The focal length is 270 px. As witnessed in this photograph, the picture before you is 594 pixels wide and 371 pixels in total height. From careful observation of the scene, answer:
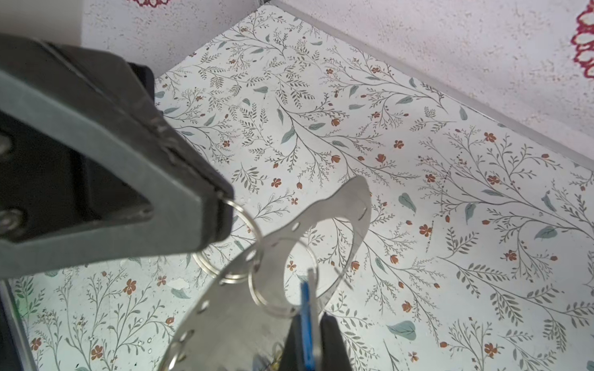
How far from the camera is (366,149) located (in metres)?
0.441

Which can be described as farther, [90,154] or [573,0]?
[573,0]

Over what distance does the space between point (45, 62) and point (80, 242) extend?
0.047 metres

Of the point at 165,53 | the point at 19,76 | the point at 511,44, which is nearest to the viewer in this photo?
the point at 19,76

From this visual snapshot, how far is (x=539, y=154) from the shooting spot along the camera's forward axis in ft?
1.264

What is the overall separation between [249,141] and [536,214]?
0.456 meters

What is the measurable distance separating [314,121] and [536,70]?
0.356 meters

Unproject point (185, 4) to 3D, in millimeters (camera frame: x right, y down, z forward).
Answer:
(-257, -395, 634)

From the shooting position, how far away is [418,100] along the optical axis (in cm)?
47.0

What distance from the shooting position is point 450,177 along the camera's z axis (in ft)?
1.293

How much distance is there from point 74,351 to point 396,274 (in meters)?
0.431

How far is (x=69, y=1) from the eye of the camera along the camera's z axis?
10.5 centimetres

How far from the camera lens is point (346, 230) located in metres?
0.385

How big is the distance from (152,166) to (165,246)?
0.020 m

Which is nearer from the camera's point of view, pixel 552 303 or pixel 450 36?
pixel 552 303

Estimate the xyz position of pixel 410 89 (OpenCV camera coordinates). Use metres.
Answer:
(0.215, -0.170, 0.484)

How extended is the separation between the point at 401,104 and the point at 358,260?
279mm

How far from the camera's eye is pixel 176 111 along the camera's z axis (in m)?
0.557

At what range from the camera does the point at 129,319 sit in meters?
0.383

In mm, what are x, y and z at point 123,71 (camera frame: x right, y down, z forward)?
(-59, -37, 96)

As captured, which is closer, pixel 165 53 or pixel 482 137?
pixel 482 137

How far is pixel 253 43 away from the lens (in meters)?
0.621

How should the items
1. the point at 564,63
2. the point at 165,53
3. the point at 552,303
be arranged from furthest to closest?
the point at 165,53
the point at 564,63
the point at 552,303
